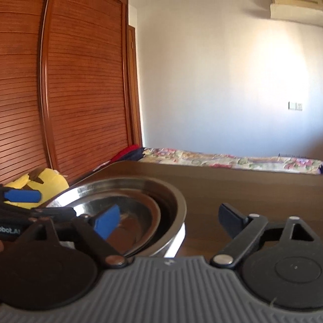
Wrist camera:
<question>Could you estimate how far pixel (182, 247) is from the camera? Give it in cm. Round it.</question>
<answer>22 cm</answer>
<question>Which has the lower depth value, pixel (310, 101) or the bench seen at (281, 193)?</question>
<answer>the bench seen at (281, 193)</answer>
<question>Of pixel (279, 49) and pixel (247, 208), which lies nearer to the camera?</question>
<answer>pixel (247, 208)</answer>
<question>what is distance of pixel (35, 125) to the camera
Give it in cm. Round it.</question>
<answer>75 cm</answer>
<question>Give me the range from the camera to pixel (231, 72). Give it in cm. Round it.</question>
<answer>175 cm</answer>
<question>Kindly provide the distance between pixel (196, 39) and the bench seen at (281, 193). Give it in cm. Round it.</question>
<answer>212 cm</answer>
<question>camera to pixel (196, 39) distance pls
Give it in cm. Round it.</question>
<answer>179 cm</answer>
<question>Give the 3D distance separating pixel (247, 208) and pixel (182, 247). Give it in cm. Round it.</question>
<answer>14 cm</answer>
